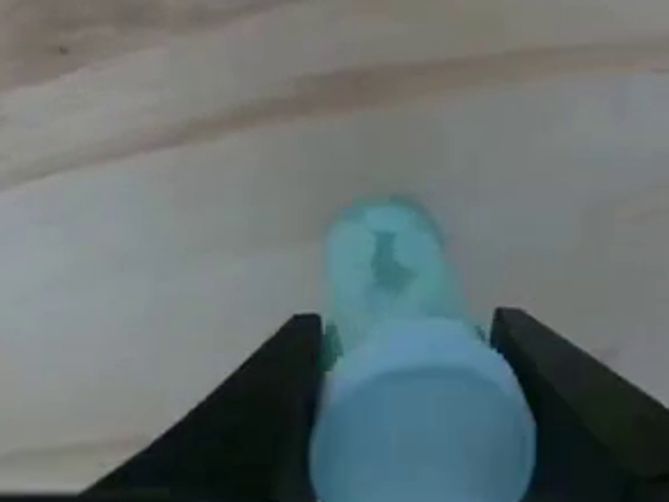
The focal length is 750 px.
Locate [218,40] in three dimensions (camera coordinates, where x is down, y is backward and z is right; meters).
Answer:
(-0.038, -0.133, -0.021)

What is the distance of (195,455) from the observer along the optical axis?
6.6cm

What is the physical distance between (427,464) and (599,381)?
21mm

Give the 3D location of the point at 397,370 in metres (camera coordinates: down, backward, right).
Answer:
(0.013, -0.080, 0.007)

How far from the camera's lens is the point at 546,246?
14.1 cm

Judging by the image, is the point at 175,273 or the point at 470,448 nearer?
the point at 470,448

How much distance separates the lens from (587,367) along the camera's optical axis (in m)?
0.086

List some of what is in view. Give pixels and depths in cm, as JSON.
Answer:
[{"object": "teal bottle", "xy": [402, 386], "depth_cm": 8.1}]

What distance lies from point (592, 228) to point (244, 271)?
67 mm

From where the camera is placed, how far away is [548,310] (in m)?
0.145

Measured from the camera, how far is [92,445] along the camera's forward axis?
0.547 feet

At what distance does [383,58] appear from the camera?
0.131m

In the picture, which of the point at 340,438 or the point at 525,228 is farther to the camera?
the point at 525,228

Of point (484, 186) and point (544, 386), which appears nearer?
point (544, 386)

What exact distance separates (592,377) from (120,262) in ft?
0.324

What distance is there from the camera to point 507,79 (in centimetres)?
13.1

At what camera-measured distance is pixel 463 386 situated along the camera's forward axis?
0.265ft

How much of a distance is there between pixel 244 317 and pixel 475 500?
0.077 m
